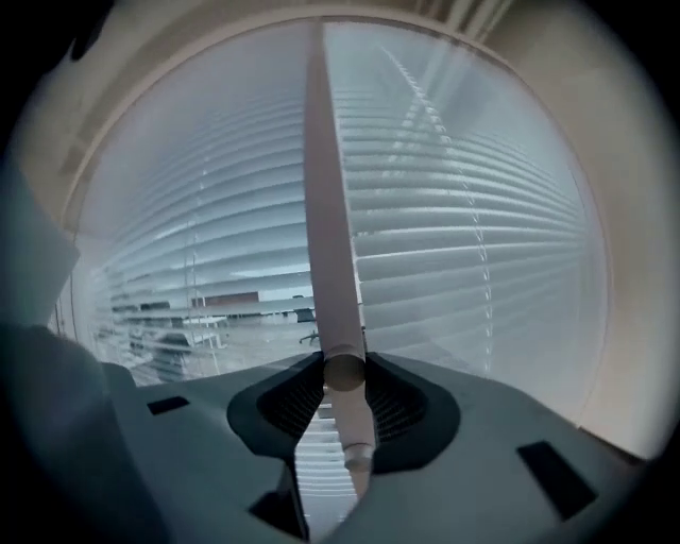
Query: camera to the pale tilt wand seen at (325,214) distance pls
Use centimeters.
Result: approximately 12.6 centimeters
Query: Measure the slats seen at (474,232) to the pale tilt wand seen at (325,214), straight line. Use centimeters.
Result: approximately 16.4 centimeters
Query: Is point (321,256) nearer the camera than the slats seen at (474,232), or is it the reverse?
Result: point (321,256)
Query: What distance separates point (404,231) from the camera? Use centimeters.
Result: approximately 14.8 centimeters
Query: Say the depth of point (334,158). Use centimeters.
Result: approximately 12.9 centimeters
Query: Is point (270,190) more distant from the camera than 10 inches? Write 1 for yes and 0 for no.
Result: 0
